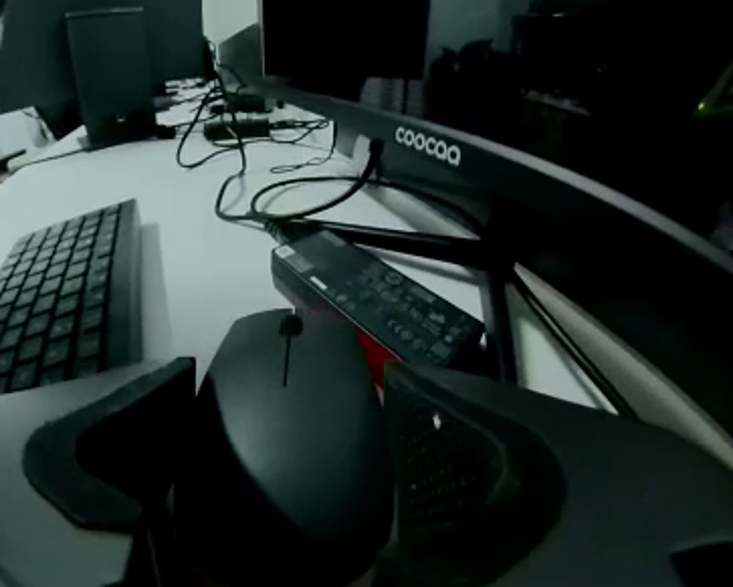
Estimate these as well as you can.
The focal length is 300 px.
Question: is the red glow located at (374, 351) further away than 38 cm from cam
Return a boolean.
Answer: false

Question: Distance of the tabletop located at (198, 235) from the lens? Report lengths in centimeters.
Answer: 24.6

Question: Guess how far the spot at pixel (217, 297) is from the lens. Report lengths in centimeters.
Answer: 19.5

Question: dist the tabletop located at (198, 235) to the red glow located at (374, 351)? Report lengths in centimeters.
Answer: 19.6

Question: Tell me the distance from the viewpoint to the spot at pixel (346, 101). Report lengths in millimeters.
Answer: 176

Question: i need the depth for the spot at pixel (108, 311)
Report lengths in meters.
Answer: 0.137

